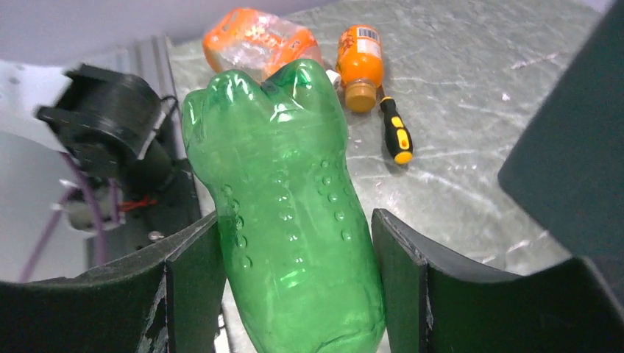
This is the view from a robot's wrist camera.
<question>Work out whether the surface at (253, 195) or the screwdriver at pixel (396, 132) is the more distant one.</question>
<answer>the screwdriver at pixel (396, 132)</answer>
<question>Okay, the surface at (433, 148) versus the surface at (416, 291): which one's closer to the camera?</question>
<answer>the surface at (416, 291)</answer>
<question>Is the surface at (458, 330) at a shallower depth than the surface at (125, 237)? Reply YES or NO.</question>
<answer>YES</answer>
